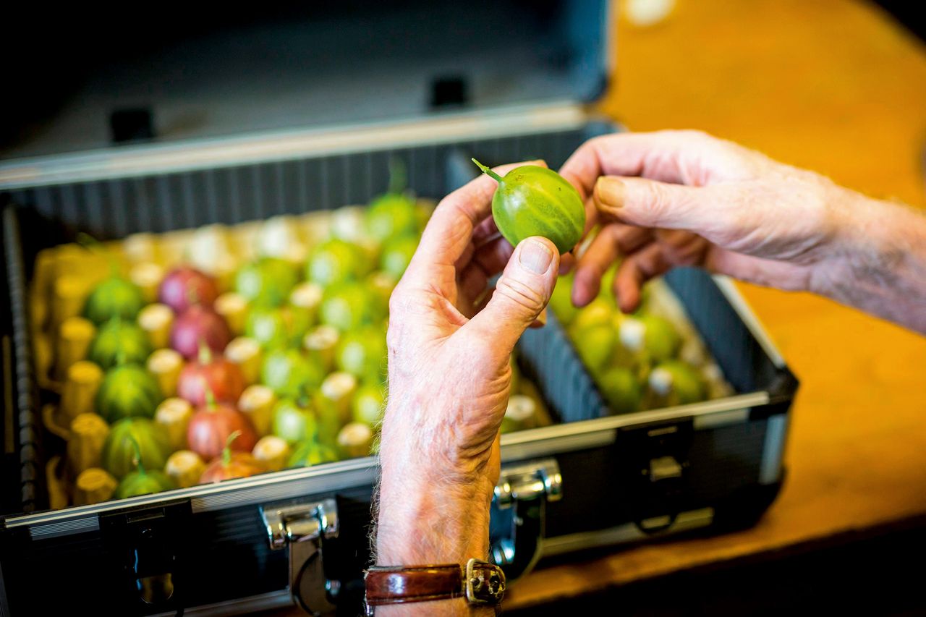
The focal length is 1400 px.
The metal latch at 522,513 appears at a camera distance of 75.6 cm.
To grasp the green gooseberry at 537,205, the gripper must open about 4.0 cm.
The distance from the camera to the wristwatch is 66.3 cm.
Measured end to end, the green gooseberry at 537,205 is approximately 6.4 cm.
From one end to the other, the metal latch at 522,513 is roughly 6.5 cm.
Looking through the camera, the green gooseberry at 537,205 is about 67.8 cm away.
